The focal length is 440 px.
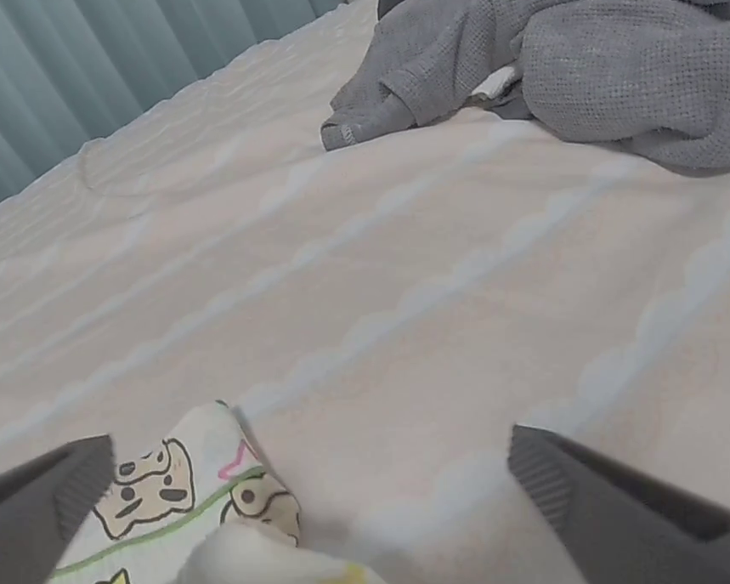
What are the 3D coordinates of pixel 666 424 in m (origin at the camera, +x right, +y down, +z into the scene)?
(0.092, 0.042, 0.123)

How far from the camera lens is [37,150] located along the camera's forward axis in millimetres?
947

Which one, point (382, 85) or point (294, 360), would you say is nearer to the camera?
point (294, 360)

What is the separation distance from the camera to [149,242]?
33.1 centimetres

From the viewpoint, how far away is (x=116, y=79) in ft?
3.193

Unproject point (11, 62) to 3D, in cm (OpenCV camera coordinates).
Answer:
(-90.4, -56.8, 80.5)

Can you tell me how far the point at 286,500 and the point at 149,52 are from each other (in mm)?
1231

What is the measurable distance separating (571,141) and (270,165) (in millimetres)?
225

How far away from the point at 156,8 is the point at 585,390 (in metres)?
1.276

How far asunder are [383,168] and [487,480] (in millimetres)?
198

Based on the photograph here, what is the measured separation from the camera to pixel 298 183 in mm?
302

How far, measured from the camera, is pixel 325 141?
1.045ft

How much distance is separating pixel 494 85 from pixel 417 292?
17.5 cm

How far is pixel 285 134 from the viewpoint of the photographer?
38.0cm

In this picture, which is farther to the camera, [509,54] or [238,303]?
[509,54]

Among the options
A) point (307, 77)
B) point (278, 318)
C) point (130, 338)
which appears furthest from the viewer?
point (307, 77)

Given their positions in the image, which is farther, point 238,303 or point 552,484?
point 238,303

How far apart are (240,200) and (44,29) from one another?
104.9cm

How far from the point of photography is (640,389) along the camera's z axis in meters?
0.134

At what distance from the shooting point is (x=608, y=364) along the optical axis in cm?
14.4

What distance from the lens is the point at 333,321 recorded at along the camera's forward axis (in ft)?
0.664

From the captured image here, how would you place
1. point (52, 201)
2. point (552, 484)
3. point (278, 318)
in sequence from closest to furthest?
point (552, 484), point (278, 318), point (52, 201)

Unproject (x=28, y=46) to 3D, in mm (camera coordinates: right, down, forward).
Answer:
(-859, -612, 811)
